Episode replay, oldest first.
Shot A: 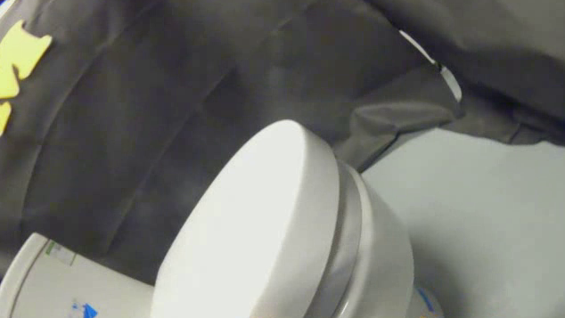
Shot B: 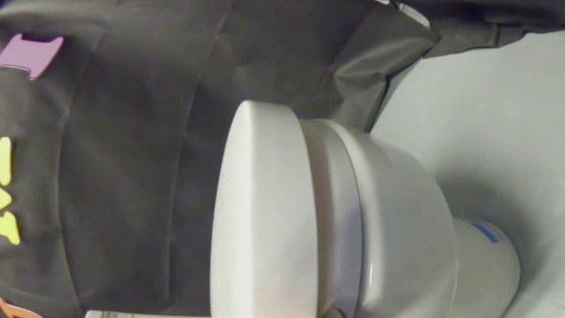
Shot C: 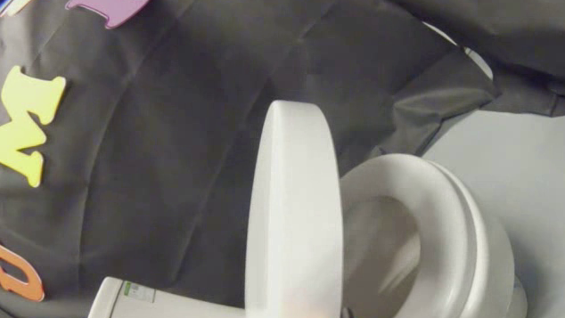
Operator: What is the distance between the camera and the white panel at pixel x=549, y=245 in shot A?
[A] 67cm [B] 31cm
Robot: B
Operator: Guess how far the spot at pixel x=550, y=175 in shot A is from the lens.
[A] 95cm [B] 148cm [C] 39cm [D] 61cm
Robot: C
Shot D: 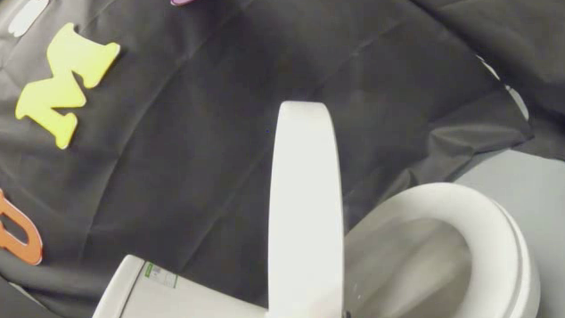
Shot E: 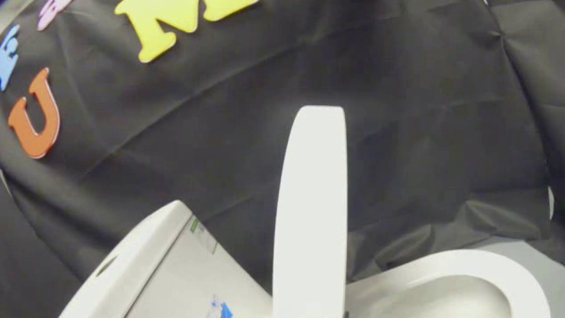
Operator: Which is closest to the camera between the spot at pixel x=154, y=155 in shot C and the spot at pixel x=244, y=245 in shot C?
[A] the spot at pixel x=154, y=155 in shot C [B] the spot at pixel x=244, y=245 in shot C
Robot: A
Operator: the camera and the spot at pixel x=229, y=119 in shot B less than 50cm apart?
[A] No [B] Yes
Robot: A
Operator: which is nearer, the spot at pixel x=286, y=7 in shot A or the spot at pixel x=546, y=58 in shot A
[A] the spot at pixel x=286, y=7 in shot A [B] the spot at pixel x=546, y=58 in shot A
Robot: B
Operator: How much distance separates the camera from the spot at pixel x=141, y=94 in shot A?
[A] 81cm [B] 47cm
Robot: A
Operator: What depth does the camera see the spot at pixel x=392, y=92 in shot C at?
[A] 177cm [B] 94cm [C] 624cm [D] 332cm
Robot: B
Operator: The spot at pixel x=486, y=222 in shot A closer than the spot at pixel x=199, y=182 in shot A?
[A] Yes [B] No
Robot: A
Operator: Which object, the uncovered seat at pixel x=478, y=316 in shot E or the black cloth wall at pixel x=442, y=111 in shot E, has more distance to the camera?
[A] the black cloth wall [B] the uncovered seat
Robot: A
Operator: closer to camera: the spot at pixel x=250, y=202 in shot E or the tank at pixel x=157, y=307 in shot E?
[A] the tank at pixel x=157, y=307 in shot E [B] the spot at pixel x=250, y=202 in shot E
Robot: A
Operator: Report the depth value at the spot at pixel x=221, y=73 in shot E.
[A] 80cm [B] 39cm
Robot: A
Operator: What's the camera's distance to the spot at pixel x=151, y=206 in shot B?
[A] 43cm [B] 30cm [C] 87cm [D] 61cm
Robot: C
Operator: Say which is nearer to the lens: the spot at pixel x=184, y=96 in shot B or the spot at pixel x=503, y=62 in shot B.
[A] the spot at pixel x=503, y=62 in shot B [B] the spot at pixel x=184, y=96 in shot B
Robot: A
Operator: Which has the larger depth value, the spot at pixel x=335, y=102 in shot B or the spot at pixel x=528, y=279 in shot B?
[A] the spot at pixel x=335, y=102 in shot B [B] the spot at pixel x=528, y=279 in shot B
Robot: A
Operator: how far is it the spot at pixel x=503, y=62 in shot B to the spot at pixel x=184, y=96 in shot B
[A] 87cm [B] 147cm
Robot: A
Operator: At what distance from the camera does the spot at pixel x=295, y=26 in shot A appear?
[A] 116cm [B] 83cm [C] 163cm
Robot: B
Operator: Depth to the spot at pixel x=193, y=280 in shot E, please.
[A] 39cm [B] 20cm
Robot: A
